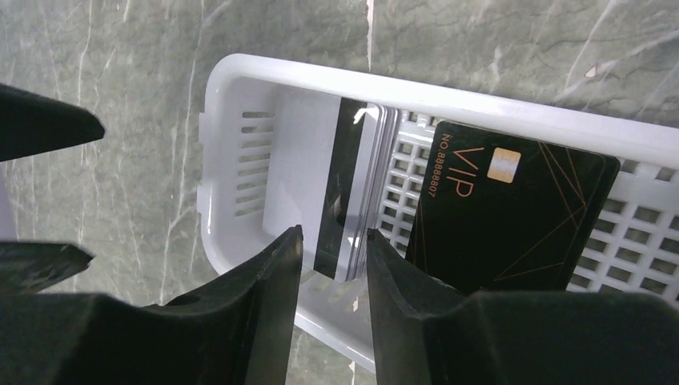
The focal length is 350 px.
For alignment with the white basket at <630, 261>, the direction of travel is right.
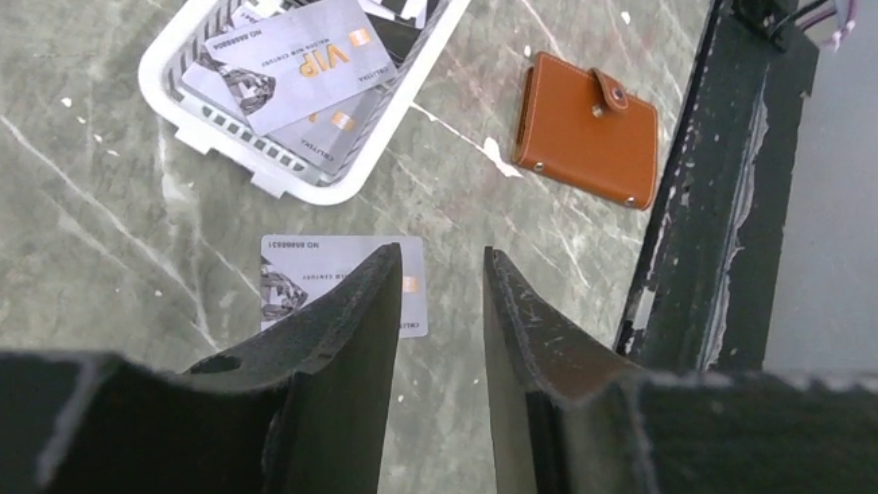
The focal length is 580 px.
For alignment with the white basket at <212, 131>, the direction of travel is left.
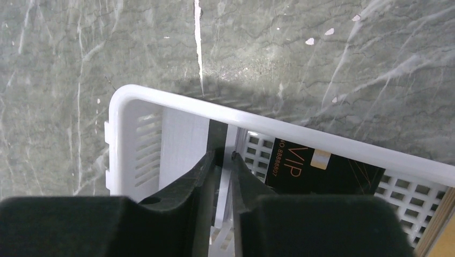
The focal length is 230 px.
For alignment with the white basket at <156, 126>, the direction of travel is left.
